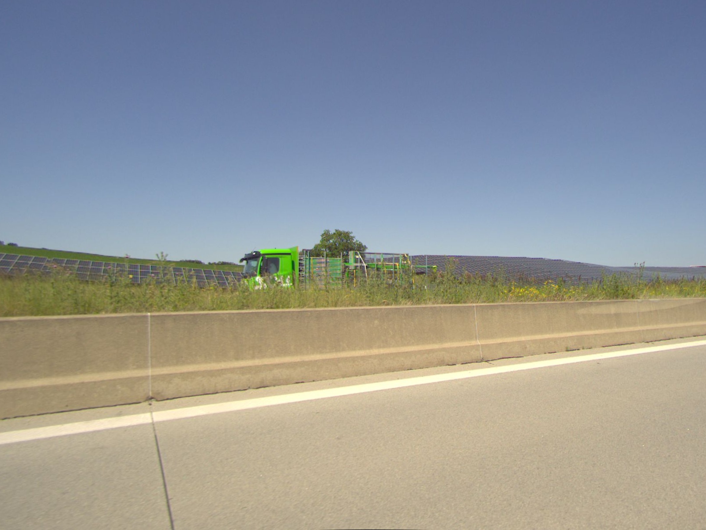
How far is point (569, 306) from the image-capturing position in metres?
8.58

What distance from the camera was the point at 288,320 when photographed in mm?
5797

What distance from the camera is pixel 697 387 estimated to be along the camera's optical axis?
546 centimetres

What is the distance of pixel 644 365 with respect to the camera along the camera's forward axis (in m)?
6.78

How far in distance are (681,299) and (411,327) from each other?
8.44m

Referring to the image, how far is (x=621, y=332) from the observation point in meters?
9.28

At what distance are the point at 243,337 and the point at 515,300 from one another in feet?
16.4

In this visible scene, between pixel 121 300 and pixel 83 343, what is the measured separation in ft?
4.14

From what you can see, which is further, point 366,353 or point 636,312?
point 636,312

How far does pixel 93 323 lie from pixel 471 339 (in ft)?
17.8

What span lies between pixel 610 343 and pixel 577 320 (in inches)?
32.9

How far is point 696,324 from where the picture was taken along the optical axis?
10.9 metres

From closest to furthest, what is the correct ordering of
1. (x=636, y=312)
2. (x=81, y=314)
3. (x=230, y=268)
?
(x=81, y=314) → (x=636, y=312) → (x=230, y=268)

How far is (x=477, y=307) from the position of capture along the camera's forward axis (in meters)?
7.43

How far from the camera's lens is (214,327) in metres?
5.39

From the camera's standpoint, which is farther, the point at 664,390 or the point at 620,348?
the point at 620,348

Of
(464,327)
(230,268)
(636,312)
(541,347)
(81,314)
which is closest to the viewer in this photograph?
(81,314)

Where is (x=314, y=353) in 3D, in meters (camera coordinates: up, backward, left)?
(-1.15, -5.90, 0.51)

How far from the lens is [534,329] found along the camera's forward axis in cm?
803

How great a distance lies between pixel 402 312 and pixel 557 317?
3.71m

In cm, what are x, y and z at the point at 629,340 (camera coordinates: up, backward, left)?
(-158, -916, -603)

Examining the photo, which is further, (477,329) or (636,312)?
(636,312)

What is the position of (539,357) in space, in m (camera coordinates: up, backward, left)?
(-1.50, -7.15, -3.14)
